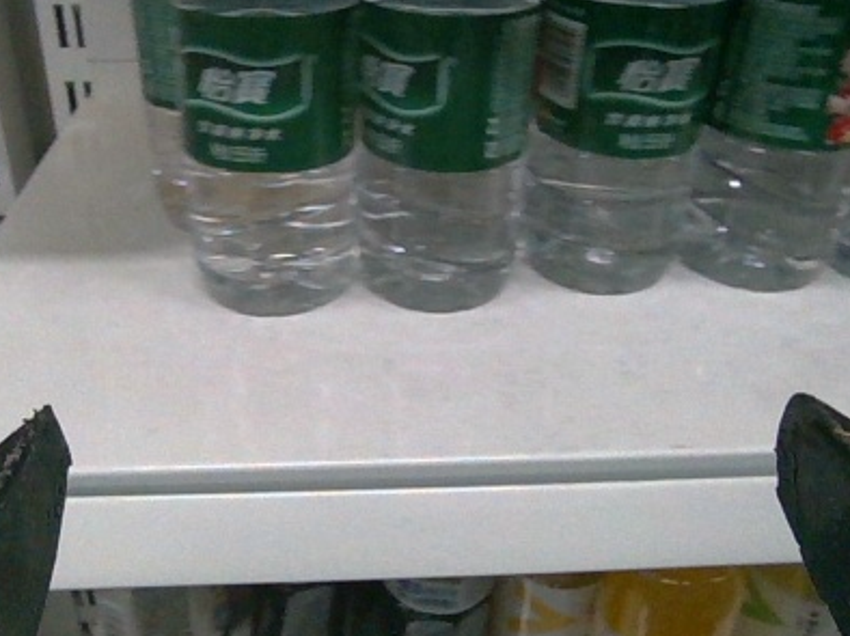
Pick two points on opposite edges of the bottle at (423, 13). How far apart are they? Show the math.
Real size ≈ 5.6 cm
Edges: (361, 11), (534, 18)
Size in pixels = √((534 − 361)² + (18 − 11)²) = 173 px
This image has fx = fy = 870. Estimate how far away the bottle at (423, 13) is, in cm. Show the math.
Distance = focal length × real size / size in pixels = 870 × 5.6 / 173 = 28.2 cm
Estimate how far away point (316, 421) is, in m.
0.282
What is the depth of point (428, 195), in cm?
31.0
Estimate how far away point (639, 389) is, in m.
0.294
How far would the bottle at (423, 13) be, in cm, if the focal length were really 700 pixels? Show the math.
Distance = focal length × real size / size in pixels = 700 × 5.6 / 173 = 22.7 cm
